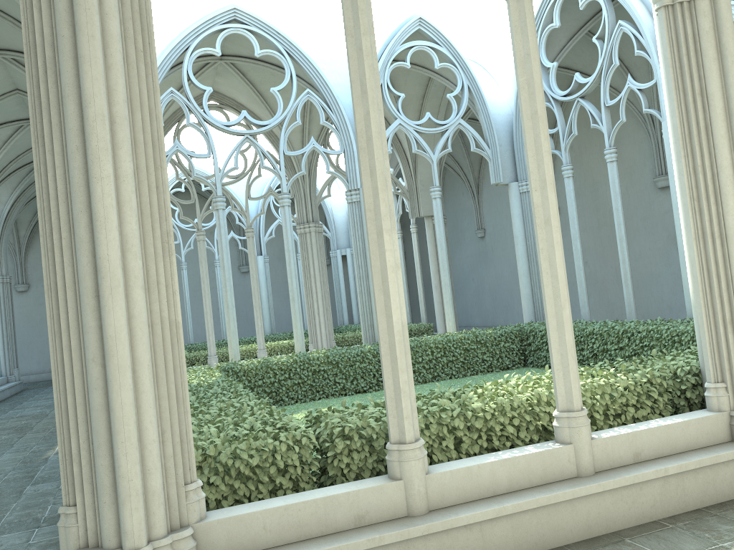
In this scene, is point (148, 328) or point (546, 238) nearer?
point (148, 328)

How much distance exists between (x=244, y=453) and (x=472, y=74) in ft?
38.8

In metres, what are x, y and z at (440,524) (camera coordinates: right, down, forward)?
(0.44, 1.51, 3.84)

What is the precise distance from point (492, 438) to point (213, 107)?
14.4m

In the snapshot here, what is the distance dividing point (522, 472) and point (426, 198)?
14667mm

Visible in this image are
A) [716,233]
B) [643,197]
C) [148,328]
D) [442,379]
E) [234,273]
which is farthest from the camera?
[234,273]

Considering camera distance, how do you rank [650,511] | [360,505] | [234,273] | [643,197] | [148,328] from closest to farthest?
[148,328] → [360,505] → [650,511] → [643,197] → [234,273]

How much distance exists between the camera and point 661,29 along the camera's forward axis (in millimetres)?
5115

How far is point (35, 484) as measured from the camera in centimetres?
758

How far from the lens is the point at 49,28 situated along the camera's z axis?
3.50 metres

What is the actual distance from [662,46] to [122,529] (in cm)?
516

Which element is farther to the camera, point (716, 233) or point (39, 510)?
point (39, 510)

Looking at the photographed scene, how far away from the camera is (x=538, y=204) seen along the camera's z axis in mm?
4556

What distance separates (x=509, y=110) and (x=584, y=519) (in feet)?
39.4

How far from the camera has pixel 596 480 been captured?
14.1ft

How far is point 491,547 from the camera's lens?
13.1ft

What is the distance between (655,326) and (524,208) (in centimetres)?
522

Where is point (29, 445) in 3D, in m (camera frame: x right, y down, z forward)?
(-5.54, 2.80, 10.42)

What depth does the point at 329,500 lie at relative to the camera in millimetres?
3834

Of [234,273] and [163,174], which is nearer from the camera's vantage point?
[163,174]

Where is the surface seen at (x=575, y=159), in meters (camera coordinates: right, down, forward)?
(6.24, -3.45, 18.97)

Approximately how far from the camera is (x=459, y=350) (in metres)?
12.4

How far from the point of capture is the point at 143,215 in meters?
3.58
